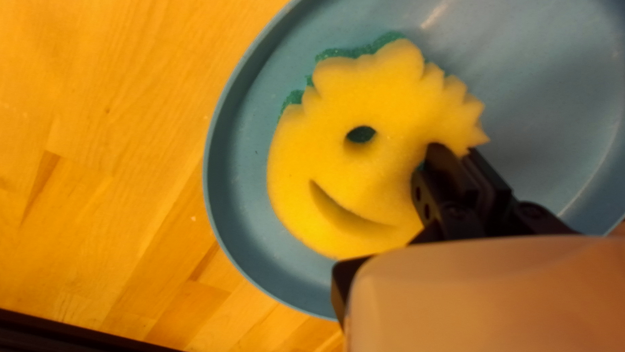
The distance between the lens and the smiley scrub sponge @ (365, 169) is 0.151 m.
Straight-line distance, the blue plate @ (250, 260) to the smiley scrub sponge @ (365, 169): 0.108 m.
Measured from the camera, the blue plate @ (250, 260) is 0.219 m away.
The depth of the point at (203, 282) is 0.252 m.
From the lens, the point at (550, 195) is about 0.227 m away.
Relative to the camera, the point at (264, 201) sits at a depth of 0.209 m.
